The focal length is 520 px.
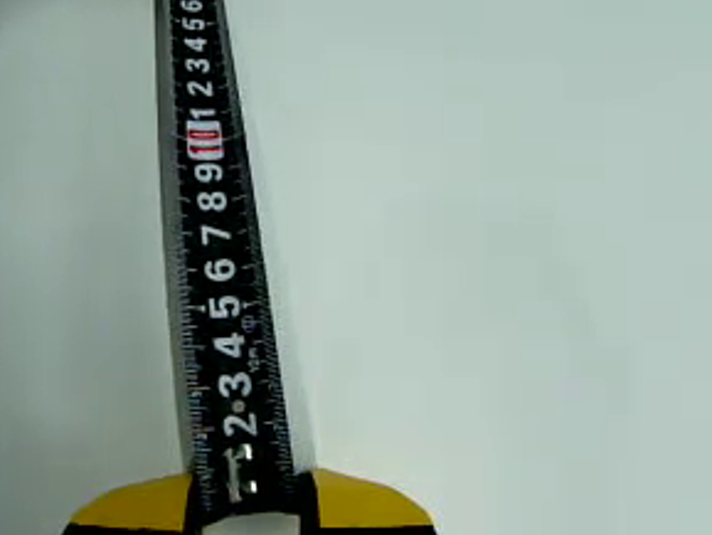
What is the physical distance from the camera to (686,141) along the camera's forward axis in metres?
0.20

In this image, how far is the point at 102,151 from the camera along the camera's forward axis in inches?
5.80

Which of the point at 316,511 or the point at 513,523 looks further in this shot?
the point at 513,523

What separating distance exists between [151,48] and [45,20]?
50 millimetres

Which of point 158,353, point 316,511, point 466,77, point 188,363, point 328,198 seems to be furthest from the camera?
point 466,77

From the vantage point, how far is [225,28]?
151 mm

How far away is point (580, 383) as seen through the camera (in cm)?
15.5

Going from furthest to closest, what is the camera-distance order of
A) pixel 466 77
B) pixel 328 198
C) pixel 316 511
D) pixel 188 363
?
pixel 466 77 → pixel 328 198 → pixel 188 363 → pixel 316 511

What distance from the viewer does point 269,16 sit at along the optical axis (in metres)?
0.17

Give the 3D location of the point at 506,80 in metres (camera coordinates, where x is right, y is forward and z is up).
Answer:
(0.059, 0.184, 0.068)

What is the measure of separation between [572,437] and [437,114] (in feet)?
0.38

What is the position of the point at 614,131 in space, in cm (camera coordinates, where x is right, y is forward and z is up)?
(10.7, 18.8, 5.1)

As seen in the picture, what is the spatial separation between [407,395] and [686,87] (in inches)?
7.94

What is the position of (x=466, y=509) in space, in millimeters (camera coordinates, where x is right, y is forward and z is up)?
(34, 138, -69)

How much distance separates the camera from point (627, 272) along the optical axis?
170 millimetres

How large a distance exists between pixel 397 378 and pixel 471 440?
0.03m

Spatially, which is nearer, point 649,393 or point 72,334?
point 72,334

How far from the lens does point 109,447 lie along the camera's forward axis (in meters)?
0.12

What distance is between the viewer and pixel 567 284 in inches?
6.45

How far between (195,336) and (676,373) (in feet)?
0.54

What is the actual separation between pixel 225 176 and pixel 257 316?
0.04m

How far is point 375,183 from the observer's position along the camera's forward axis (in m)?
0.16

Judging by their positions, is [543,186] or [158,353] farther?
[543,186]
